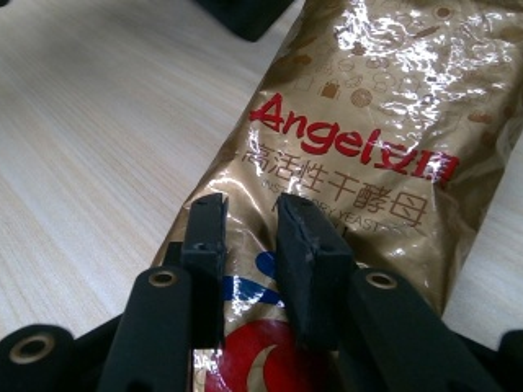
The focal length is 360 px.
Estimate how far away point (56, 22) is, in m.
0.218
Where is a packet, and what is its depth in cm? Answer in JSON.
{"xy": [383, 120], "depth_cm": 10.9}
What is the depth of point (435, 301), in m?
0.087
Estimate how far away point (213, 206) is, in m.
0.087
